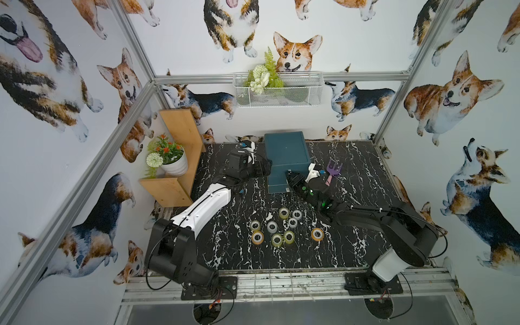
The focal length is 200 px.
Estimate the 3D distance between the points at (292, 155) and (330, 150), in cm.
41.7
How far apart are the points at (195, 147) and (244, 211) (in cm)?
46.6
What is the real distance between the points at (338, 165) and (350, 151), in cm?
14.5
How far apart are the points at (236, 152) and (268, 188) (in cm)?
36.3
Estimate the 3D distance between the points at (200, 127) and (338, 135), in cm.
84.0
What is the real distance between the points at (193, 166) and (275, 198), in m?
0.454
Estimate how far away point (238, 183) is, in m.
0.642
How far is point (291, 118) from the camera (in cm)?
115.1
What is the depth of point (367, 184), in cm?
105.0
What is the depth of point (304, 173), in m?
0.804
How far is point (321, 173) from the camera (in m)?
0.804
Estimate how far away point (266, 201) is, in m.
0.990
